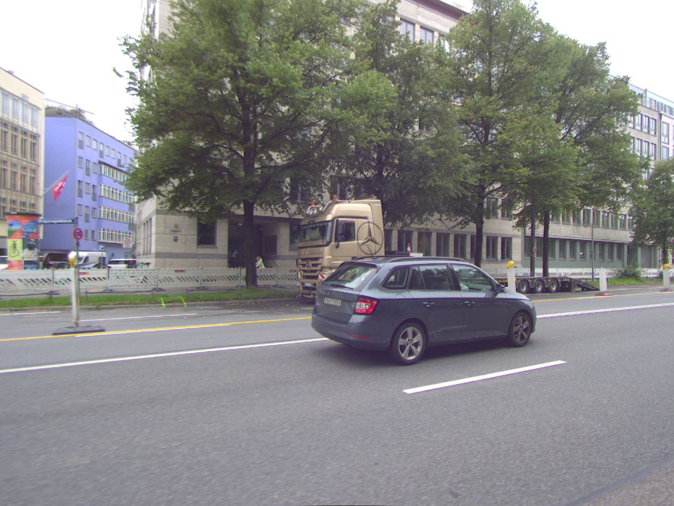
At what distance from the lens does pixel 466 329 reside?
6326 mm

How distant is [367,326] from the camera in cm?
549

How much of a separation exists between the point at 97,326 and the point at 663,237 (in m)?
48.9

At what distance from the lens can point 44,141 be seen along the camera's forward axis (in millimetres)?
50832

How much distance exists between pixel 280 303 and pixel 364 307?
1052 mm

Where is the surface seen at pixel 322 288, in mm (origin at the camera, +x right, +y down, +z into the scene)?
(-174, 427, 5161)

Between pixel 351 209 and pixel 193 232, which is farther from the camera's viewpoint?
pixel 193 232

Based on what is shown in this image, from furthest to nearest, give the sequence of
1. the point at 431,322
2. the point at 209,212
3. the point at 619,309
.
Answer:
the point at 209,212 → the point at 619,309 → the point at 431,322

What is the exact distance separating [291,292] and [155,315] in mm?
7239

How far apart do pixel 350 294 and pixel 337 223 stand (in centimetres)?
931

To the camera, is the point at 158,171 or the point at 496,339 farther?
the point at 158,171

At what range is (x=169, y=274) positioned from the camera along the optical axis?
21.7 meters

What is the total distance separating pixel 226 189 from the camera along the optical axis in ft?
57.0

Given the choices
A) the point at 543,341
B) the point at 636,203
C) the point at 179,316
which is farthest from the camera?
the point at 636,203

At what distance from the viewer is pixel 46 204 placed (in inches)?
1996

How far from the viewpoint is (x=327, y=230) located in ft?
55.8

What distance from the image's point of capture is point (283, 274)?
24869mm

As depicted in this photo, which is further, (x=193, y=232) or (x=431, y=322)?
(x=193, y=232)

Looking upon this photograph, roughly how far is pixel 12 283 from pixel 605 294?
1007 inches

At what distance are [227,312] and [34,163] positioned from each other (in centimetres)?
4455

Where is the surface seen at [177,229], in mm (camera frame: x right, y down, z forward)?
(-8994, -1292, 23722)

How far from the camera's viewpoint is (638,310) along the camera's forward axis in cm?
1150

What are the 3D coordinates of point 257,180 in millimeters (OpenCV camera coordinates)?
(-3298, -2902, 17408)
